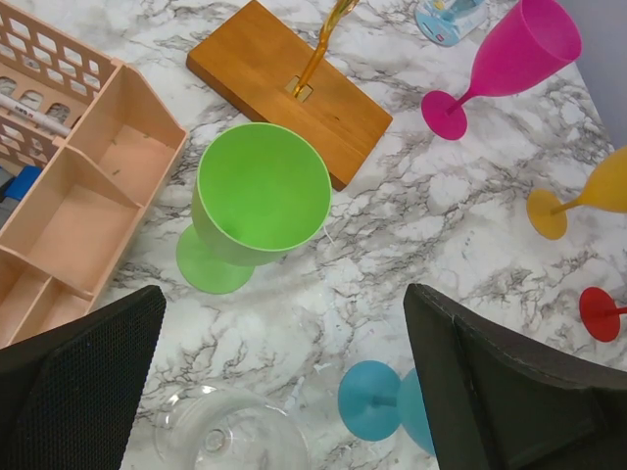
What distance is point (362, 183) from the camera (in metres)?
0.489

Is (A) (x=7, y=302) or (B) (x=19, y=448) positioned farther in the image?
(A) (x=7, y=302)

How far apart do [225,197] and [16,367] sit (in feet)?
0.813

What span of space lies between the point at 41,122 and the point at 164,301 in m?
0.299

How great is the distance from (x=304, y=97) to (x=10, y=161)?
286 mm

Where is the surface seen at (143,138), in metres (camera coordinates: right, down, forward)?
(-0.162, -0.092, 0.399)

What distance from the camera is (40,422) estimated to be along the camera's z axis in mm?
77

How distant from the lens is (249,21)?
18.42 inches

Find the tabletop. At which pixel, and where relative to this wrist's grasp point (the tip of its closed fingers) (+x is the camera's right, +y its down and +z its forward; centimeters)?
(432, 215), offset (15.4, -4.3, 36.6)

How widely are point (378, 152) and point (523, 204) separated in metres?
0.230

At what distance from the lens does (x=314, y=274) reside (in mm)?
431

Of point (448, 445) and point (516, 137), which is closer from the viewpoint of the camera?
point (448, 445)

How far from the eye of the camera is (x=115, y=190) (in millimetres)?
329

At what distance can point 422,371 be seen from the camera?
0.131m

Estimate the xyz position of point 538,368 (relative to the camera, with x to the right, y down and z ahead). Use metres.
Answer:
(0.040, 0.024, 0.075)

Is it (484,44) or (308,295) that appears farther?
(484,44)

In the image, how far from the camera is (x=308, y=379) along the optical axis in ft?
1.296

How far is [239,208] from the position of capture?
1.080 ft

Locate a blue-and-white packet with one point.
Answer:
(453, 17)
